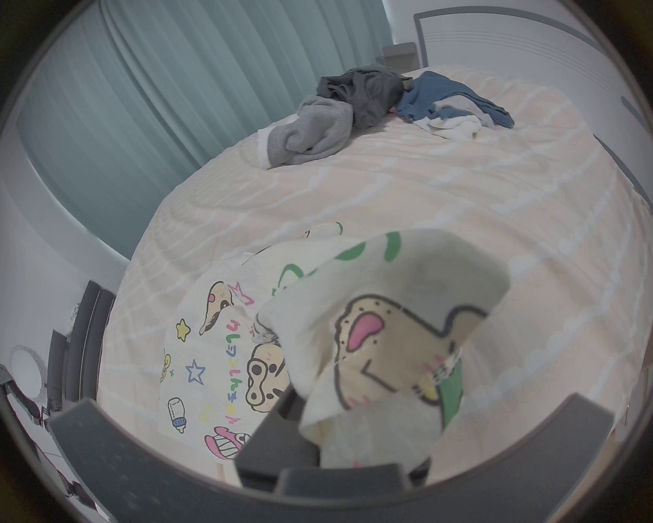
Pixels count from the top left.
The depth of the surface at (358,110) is 0.280 m.
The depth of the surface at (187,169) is 1.065 m.
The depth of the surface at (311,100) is 0.290 m.
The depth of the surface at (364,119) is 0.292 m.
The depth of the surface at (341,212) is 0.210 m.
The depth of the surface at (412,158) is 0.225 m.
